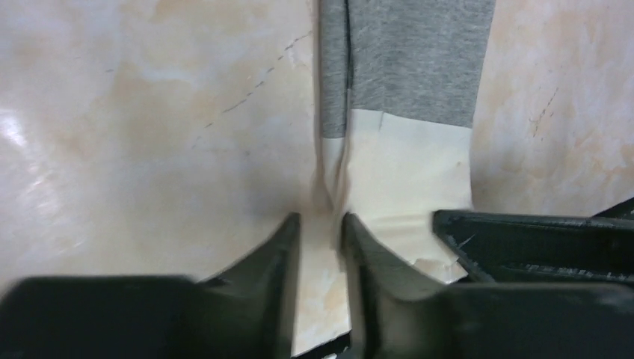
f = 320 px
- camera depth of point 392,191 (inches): 6.2
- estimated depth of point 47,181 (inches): 4.5
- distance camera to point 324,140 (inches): 5.8
